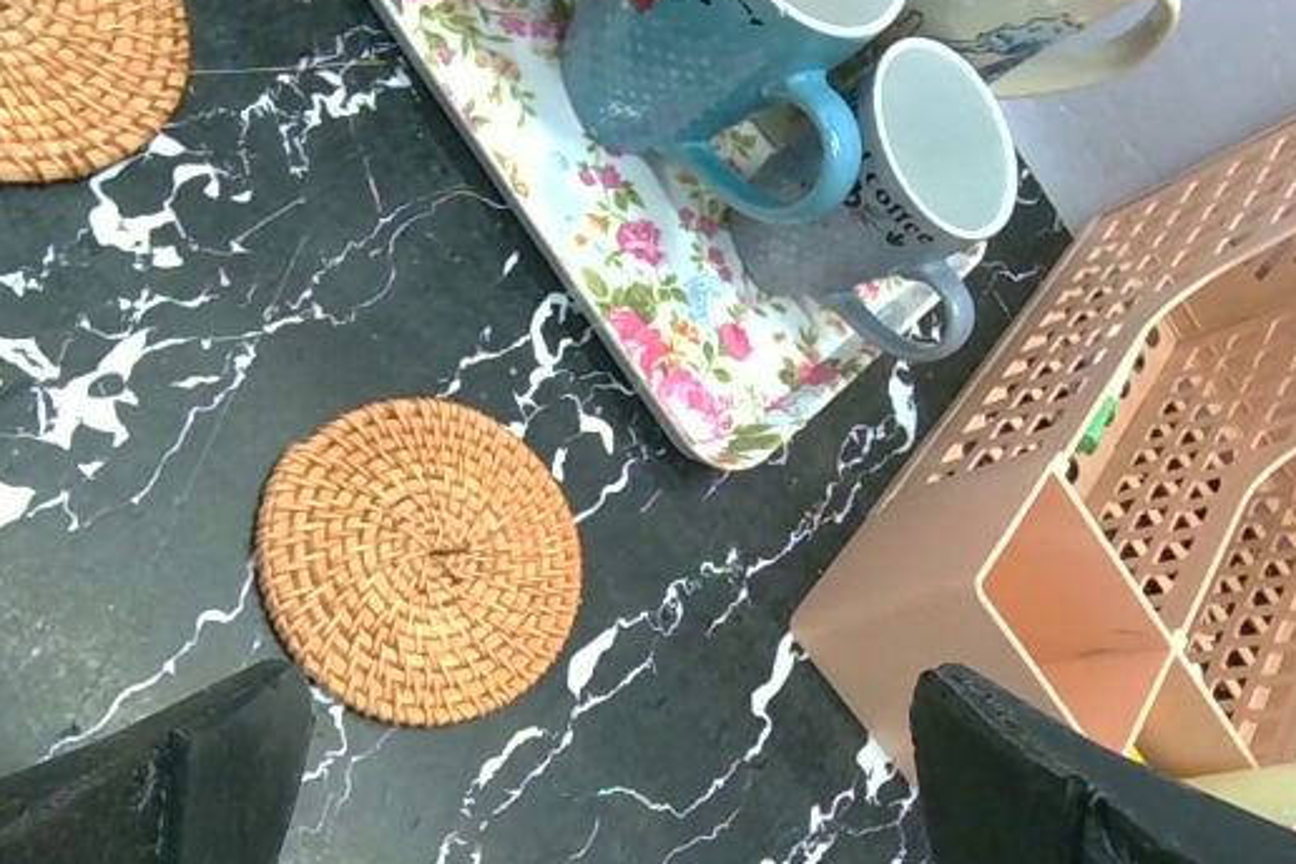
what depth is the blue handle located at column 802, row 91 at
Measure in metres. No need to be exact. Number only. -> 0.32
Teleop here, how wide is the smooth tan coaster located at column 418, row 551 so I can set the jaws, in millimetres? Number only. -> 98
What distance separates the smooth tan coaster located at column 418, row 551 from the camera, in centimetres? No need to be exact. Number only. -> 32
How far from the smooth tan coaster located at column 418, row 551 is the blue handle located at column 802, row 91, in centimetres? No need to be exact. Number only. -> 18
